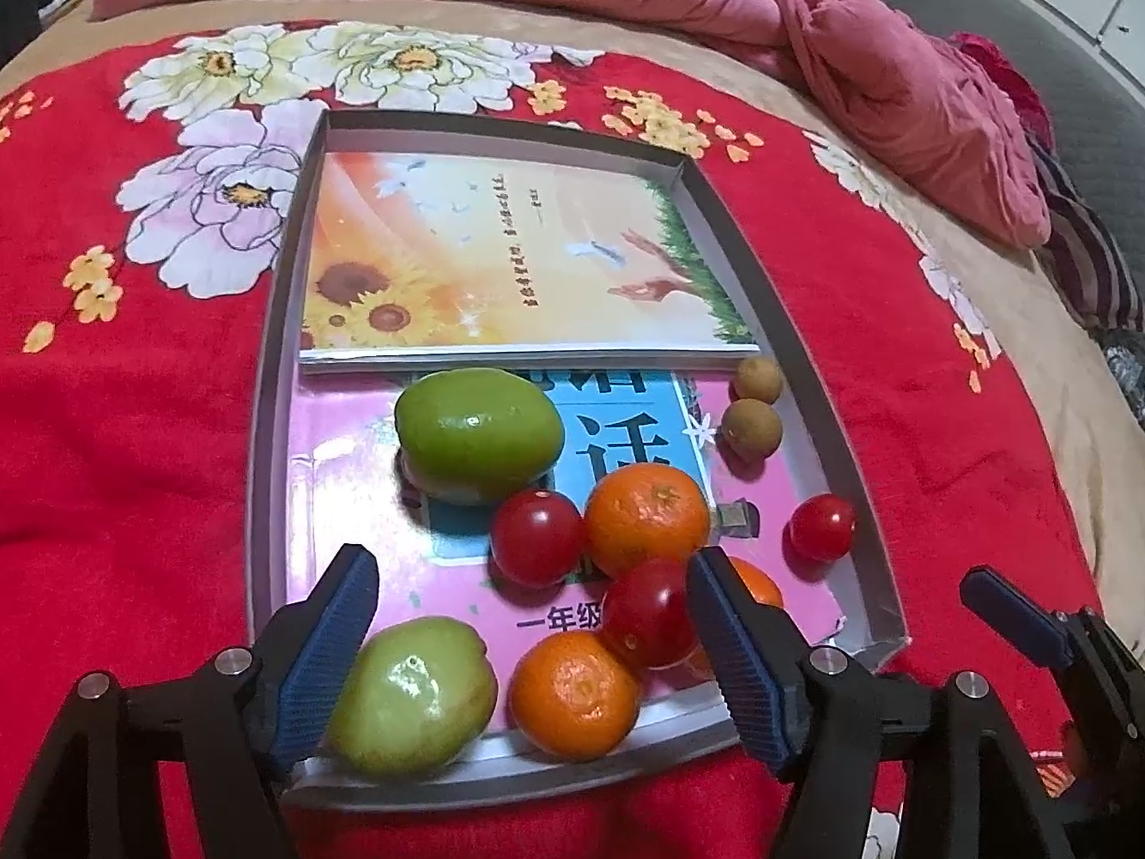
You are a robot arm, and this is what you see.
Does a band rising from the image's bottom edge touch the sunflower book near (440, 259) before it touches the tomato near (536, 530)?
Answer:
No.
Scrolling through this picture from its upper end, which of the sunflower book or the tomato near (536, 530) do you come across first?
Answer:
The sunflower book.
